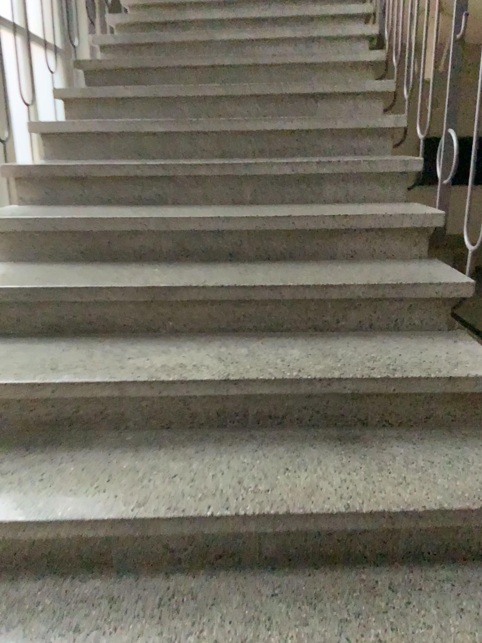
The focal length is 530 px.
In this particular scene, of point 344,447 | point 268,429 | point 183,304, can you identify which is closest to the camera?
point 344,447

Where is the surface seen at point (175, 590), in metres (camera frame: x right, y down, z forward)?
(-0.13, 0.56, 1.08)

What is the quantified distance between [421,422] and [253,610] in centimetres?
63

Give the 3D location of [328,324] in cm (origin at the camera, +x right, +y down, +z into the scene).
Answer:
(27, 3, 161)

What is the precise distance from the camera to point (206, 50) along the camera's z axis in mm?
2859

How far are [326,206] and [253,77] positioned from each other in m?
1.15

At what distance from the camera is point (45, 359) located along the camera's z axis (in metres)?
1.42

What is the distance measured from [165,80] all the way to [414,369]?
2.05 meters

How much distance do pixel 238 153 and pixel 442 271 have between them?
105cm

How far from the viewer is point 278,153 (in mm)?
2279

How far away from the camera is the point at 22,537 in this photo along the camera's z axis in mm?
1113

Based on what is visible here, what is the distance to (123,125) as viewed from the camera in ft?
7.66

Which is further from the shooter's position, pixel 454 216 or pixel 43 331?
pixel 454 216

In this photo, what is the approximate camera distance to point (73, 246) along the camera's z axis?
187 cm

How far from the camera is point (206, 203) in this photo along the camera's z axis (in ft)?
6.86

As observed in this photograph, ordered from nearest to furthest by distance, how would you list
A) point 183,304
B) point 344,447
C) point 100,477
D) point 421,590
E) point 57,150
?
point 421,590
point 100,477
point 344,447
point 183,304
point 57,150

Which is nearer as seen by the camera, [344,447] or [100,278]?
[344,447]

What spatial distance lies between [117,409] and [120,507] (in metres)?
0.33

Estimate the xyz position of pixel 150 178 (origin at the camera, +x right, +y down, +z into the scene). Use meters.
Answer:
(-0.35, -0.54, 2.12)

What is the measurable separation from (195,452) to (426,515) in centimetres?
53

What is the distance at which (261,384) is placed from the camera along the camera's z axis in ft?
4.38

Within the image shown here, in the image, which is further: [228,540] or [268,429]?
[268,429]

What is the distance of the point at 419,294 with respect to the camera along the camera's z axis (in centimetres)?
156
